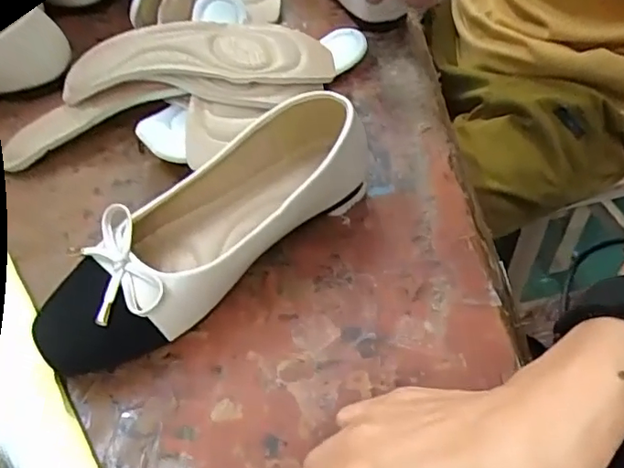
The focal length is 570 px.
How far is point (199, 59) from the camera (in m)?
0.47
